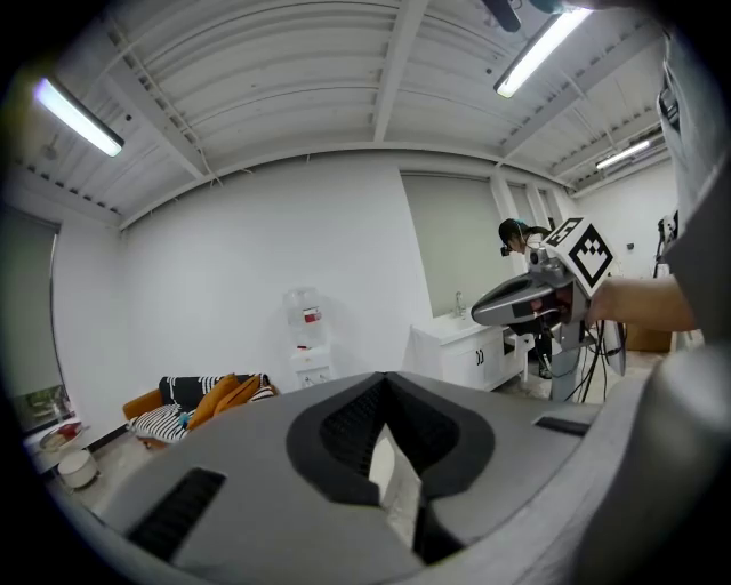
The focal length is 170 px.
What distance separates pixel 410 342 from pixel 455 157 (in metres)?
2.330

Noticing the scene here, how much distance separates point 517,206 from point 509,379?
246.2 cm

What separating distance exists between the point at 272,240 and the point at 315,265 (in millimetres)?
482

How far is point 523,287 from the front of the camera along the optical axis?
18.7cm

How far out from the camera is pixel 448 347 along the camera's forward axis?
109.4 centimetres

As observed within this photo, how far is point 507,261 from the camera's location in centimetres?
194.0

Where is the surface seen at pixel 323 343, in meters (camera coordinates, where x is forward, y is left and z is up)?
(1.265, 0.383, -0.424)

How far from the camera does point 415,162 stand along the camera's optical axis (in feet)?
5.575

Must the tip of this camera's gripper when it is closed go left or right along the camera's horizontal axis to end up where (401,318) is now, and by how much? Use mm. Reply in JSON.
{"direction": "right", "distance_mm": 247}

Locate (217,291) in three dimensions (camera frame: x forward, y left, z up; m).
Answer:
(1.296, 1.468, -0.033)

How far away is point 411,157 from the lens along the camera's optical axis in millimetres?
1703

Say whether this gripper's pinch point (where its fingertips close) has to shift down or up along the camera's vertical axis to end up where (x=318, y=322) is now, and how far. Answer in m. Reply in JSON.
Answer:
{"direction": "down", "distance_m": 0.201}

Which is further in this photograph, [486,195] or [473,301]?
[486,195]

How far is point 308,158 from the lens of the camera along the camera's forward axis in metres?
1.497

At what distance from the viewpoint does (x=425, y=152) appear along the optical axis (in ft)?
5.693

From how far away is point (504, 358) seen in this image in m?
1.194

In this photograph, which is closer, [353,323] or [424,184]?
[353,323]

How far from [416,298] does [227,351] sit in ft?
6.087

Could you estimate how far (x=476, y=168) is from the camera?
6.018 ft

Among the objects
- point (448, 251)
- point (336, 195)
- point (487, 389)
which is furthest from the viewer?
point (448, 251)

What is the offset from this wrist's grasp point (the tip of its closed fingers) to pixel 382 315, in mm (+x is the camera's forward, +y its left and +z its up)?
(1408, -68, -191)

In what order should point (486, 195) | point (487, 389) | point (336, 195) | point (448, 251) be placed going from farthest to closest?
point (486, 195) → point (448, 251) → point (336, 195) → point (487, 389)

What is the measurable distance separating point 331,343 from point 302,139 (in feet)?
6.520

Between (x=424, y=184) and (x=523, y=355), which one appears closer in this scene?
(x=523, y=355)

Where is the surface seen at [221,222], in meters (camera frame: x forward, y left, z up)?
(1.331, 1.530, 0.666)

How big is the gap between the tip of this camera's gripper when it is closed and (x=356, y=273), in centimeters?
142.0

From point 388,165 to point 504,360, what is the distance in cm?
223.0
